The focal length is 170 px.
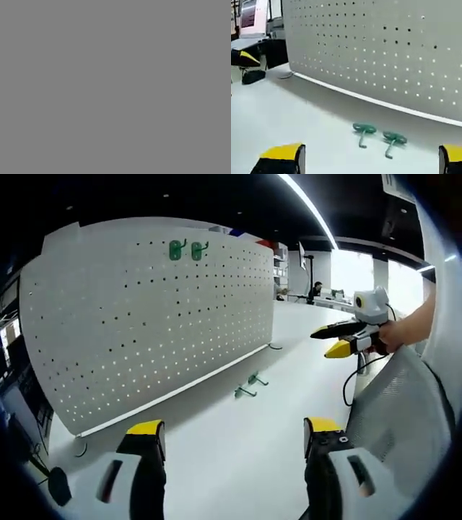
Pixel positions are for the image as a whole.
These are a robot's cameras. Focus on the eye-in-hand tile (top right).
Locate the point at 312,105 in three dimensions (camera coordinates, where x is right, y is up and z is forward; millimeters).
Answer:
(-83, -48, 424)

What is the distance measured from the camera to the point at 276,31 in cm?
293.2

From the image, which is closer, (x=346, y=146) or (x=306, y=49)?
(x=346, y=146)

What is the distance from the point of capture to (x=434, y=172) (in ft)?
0.697

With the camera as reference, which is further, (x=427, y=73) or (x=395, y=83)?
(x=395, y=83)

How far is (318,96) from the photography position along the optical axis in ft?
1.536

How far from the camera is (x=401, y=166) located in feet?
0.781

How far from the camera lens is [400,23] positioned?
0.966ft

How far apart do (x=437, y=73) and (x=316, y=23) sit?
33.1 cm

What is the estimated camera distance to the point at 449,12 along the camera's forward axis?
22.7cm

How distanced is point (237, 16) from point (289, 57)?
159.61 inches

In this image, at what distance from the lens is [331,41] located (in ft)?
1.411

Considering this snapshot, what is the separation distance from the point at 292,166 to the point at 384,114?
1.012 ft

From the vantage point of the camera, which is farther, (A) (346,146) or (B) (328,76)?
(B) (328,76)

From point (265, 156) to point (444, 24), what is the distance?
29.8 centimetres

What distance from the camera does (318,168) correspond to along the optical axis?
25.0cm

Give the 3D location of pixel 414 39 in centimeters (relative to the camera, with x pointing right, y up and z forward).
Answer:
(12.3, 8.5, 28.9)
